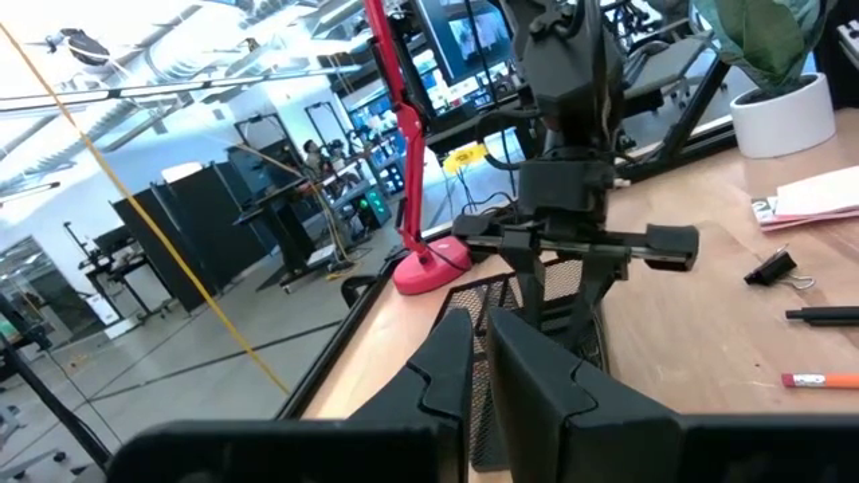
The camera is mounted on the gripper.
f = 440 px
> If a scanner read this picture from top to bottom, which of the black binder clip at [771, 274] or the orange pencil at [830, 381] would get scanned last?
The orange pencil.
> Which word, right or left, makes 'the black binder clip at [771, 274] is not to the ___ of the gripper' false from the camera's view?
Right.
